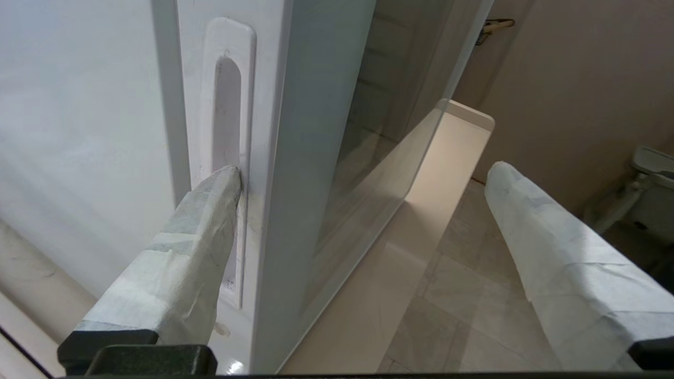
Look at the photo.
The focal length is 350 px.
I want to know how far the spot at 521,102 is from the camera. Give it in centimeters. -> 189.5
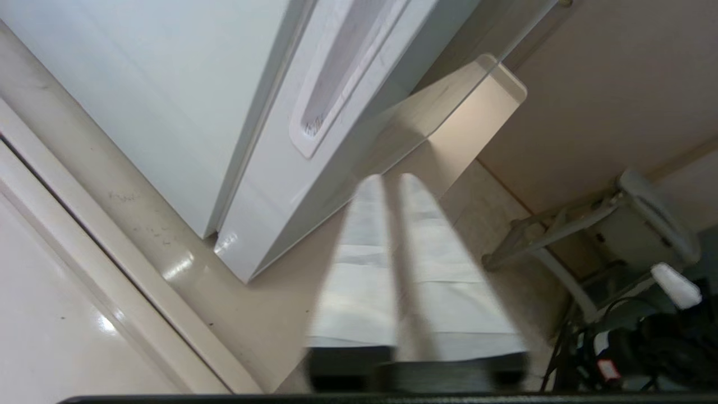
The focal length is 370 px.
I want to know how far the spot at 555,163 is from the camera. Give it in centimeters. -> 206.6
